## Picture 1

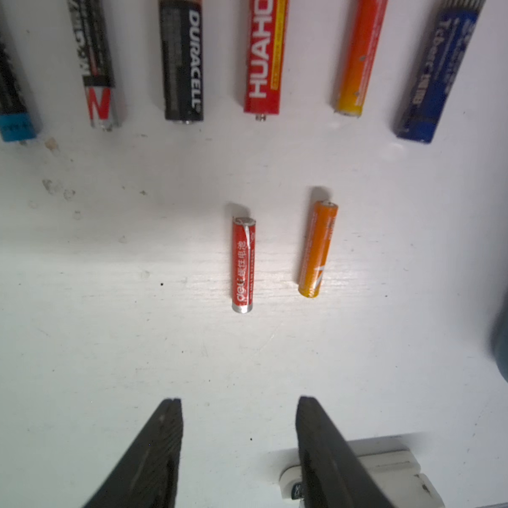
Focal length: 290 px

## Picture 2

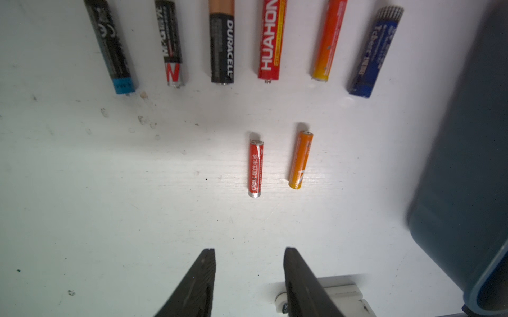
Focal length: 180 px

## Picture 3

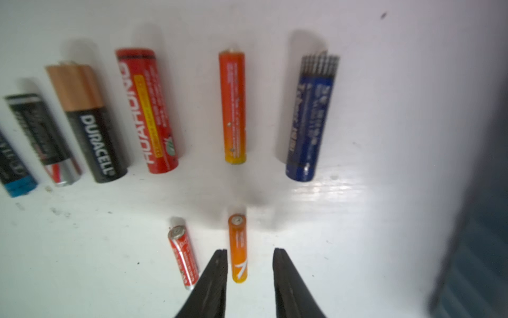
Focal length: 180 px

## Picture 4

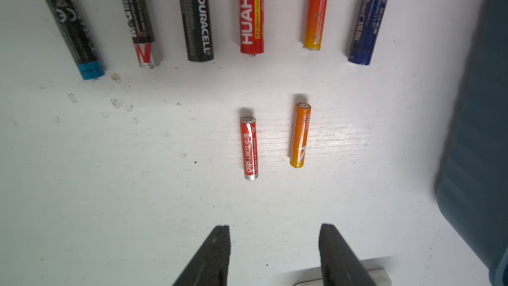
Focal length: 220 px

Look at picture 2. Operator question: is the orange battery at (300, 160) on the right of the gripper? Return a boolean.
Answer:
true
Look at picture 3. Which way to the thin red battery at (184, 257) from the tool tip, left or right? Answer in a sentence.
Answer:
To center on the thin red battery at (184, 257), the arm must translate left.
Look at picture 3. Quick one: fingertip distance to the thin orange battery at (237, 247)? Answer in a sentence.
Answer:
The thin orange battery at (237, 247) lies roughly 1 cm from the fingertips.
